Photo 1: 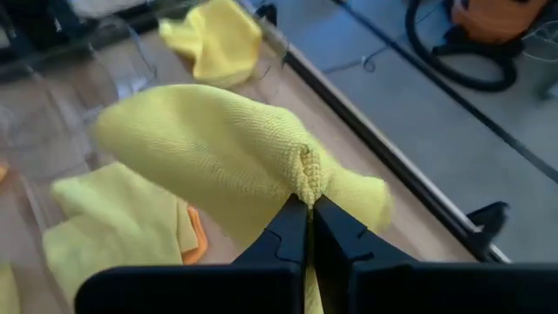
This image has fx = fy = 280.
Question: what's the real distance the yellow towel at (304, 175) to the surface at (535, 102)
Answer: 92.0 inches.

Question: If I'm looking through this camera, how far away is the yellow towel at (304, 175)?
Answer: 4.1 inches.

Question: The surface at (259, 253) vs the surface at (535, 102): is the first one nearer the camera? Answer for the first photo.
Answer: Yes.

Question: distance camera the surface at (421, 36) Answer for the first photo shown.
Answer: 78.6 inches.

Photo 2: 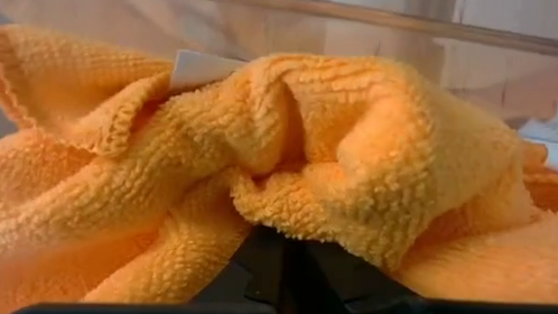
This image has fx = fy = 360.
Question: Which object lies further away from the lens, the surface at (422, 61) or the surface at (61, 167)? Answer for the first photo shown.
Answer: The surface at (422, 61).

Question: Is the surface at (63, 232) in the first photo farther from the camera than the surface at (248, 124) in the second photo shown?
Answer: Yes.

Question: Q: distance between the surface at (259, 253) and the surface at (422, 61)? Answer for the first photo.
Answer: 84.6 inches.

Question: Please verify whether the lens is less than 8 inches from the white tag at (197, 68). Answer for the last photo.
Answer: Yes.

